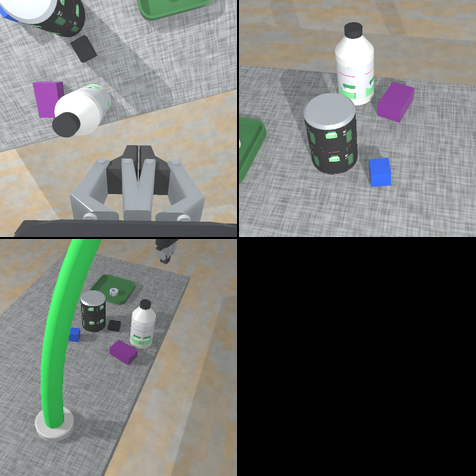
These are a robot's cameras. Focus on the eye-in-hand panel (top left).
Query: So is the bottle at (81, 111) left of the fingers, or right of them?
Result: left
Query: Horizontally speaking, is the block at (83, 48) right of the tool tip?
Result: no
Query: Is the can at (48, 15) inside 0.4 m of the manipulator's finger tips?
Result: yes
